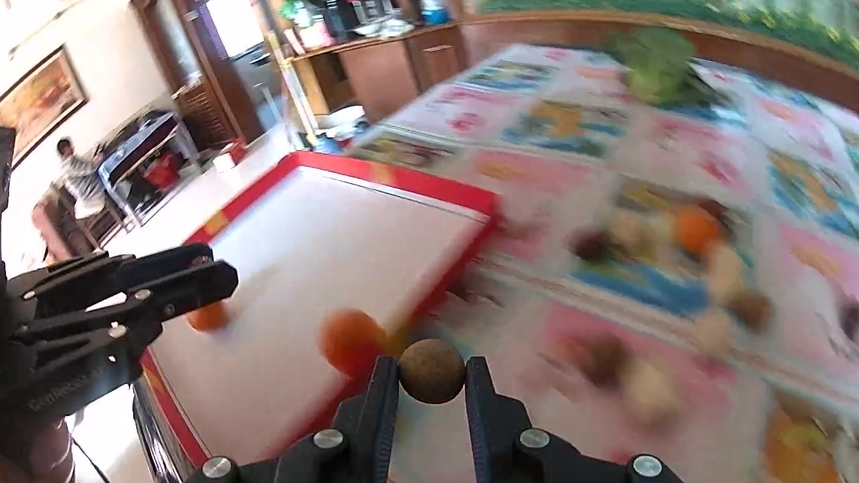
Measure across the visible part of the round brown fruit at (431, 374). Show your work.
Real size ≈ 2.1 cm
Endpoints: (431, 339), (431, 404)
Size in pixels = 404 - 339 = 65 px
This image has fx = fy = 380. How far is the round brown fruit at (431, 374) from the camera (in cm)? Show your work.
Depth = focal length * real size / size in pixels = 380 * 2.1 / 65 = 12.3 cm
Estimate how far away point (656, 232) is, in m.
0.227
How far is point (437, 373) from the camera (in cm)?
11.4
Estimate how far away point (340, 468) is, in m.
0.071
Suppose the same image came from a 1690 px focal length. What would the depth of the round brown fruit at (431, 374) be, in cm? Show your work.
Depth = focal length * real size / size in pixels = 1690 * 2.1 / 65 = 54.6 cm
